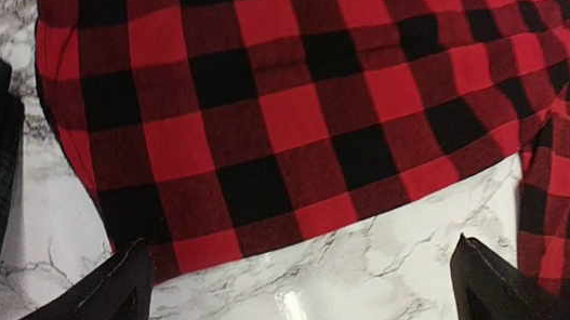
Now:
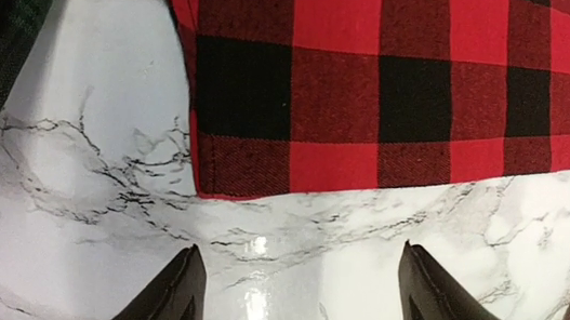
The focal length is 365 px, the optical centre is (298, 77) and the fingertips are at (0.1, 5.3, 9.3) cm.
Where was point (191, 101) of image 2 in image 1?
[107, 231]
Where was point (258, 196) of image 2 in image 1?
[161, 281]
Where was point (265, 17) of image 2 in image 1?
[135, 168]
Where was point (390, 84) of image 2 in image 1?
[230, 186]
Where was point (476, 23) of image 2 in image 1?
[289, 117]
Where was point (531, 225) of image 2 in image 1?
[418, 248]
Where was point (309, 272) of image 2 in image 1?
out of view
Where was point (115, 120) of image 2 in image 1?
[69, 253]
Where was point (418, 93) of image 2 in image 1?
[254, 185]
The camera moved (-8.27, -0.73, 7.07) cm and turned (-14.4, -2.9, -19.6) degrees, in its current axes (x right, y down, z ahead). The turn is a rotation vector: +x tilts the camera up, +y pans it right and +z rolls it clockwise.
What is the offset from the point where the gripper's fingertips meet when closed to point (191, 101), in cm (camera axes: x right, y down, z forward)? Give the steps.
In image 1: (107, 231)
Lens distortion: too large to triangulate
Estimated depth ~ 13.9 cm
Right of the camera = (x - centre x) * depth / focal length = (191 - 298) * 13.9 / 365 = -4.1 cm
Down from the camera = (y - centre y) * depth / focal length = (101 - 77) * 13.9 / 365 = 0.9 cm
From the fingertips = (right, down, depth) - fingertips = (-4.1, 0.9, 13.9) - (0.1, 5.3, 9.3) = (-4.2, -4.4, 4.6) cm
Would closing now pinch that exact spot? no
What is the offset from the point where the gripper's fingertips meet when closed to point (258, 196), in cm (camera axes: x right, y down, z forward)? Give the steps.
In image 1: (161, 281)
Lens distortion: too large to triangulate
Estimated depth ~ 14.3 cm
Right of the camera ~ -1.7 cm
Down from the camera ~ 4.8 cm
From the fingertips = (right, down, depth) - fingertips = (-1.7, 4.8, 14.3) - (0.1, 5.3, 9.3) = (-1.8, -0.5, 5.0) cm
Would closing now pinch that exact spot? no
